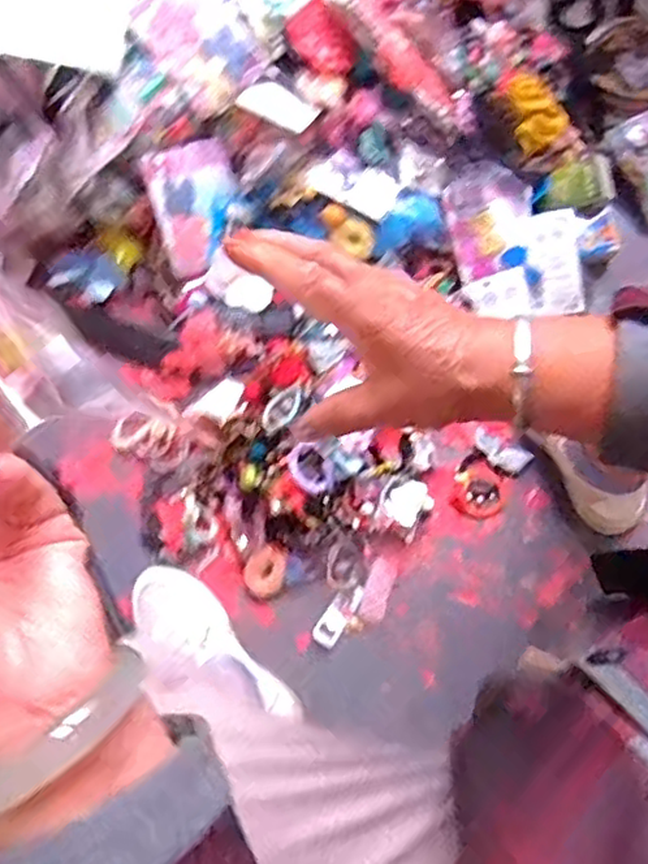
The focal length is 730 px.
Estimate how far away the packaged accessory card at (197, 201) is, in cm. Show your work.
Opposite edges: (171, 147), (205, 272)
Real size ≈ 15.6 cm
Size in the image = √((205 - 171)² + (272 - 147)²) = 130 px
Distance from the camera = focal length · real size / size in the image = 730 · 15.6 / 130 = 87.6 cm
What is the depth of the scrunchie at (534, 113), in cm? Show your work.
Opposite edges: (511, 71), (557, 148)
Real size ≈ 11.0 cm
Size in the image = √((557 - 511)² + (148 - 71)²) = 90 px
Distance from the camera = focal length · real size / size in the image = 730 · 11.0 / 90 = 89.2 cm
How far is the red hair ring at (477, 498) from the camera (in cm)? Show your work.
Opposite edges: (451, 496), (503, 496)
Real size ≈ 6.1 cm
Size in the image = 503 - 451 = 52 px
Distance from the camera = focal length · real size / size in the image = 730 · 6.1 / 52 = 85.6 cm
